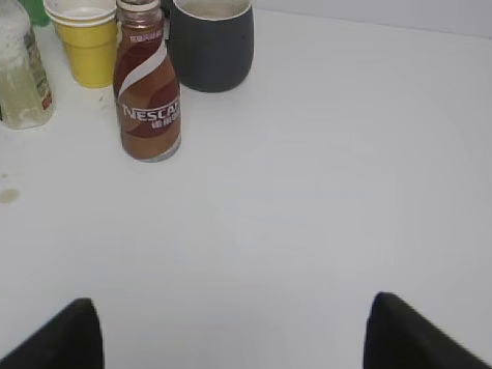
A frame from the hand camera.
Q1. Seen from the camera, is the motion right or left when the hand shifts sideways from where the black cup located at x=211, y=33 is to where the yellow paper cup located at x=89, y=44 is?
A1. left

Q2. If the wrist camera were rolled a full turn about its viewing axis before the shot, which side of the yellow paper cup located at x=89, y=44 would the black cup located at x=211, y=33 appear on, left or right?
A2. right

